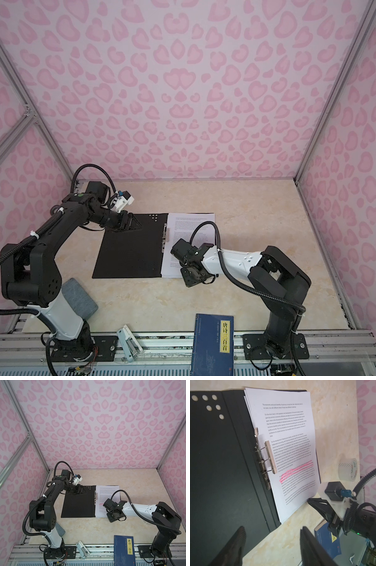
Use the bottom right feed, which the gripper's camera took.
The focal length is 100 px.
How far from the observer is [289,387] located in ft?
0.92

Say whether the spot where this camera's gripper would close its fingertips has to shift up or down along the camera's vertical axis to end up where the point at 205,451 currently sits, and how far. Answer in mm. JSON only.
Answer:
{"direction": "up", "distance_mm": 85}

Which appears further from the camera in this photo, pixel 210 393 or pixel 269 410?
pixel 269 410

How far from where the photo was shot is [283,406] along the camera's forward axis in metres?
0.27

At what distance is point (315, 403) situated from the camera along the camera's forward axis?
0.36 meters

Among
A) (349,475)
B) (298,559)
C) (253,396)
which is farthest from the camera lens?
(349,475)

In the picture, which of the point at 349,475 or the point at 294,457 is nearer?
the point at 294,457

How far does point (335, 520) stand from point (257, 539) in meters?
0.20

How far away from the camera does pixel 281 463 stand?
0.902ft

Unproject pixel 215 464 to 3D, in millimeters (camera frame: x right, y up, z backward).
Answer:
(-122, 15, -176)

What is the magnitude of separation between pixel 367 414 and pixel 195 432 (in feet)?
2.65

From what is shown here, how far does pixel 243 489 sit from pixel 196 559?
134mm

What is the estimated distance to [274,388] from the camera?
24.9 cm

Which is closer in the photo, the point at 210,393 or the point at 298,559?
the point at 210,393

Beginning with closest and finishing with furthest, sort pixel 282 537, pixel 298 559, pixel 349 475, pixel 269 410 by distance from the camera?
1. pixel 269 410
2. pixel 282 537
3. pixel 298 559
4. pixel 349 475

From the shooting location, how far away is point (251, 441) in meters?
0.22

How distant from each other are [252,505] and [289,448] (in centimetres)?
16.8

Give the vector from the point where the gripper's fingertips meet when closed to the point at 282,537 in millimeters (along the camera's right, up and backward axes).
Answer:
(7, -121, -207)

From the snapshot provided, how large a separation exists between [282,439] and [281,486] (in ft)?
0.38

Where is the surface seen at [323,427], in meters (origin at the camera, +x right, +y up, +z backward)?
(0.145, 0.158, -0.399)

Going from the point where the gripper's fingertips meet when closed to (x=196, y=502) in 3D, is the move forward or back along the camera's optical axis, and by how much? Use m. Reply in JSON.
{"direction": "forward", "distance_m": 0.068}

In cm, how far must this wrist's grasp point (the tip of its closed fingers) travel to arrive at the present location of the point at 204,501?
14.7

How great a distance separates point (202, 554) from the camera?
17.1 centimetres

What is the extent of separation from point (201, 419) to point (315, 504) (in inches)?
13.08

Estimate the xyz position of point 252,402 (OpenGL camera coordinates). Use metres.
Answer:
(-0.064, 0.138, -0.212)

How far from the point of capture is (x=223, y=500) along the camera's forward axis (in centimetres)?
18.9

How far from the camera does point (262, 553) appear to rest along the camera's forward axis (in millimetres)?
258
